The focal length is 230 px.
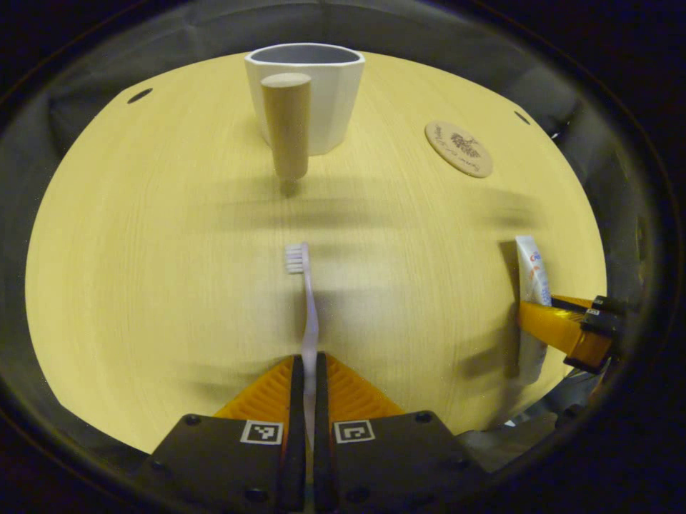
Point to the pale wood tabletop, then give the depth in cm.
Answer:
[145,271], 12.1 cm

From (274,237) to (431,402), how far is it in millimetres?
187

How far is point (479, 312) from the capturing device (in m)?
0.159

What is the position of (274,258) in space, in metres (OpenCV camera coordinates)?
(-0.044, 0.001, 0.142)

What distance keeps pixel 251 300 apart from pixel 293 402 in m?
0.077

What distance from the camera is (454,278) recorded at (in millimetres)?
161

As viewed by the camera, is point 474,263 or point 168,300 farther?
point 474,263

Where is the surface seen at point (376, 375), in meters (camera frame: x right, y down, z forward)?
(0.026, 0.090, 0.135)

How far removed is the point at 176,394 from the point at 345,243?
0.179 metres

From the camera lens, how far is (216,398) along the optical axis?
110 millimetres

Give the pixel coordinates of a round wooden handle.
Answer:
[306, 96]

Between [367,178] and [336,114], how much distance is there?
6.2cm

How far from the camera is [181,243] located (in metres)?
0.132

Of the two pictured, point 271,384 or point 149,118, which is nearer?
point 271,384

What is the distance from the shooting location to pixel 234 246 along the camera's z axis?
0.456 ft

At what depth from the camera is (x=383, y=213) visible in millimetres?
164

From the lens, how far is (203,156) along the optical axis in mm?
152

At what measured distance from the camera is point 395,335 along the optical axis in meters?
0.144

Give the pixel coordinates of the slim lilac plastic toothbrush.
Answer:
(311, 330)

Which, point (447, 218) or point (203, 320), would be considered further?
point (447, 218)
